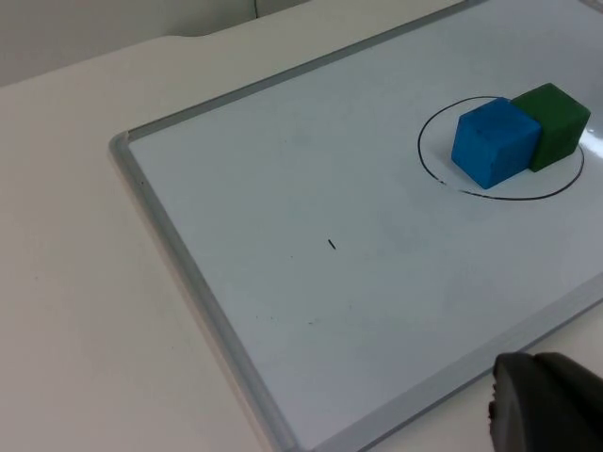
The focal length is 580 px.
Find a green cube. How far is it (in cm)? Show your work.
Position in the image: (558, 122)
Edge pixels: (544, 85), (565, 157)
Apparent span = sqrt((565 - 544)^2 + (157 - 85)^2) = 75 px
True span: about 6.7 cm
Distance from the camera = focal length * true span / apparent span = 580 * 6.7 / 75 = 51.8 cm
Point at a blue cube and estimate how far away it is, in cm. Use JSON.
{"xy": [493, 142], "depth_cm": 47.9}
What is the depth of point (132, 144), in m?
0.584
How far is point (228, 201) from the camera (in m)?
0.524
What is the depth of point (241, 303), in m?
0.452
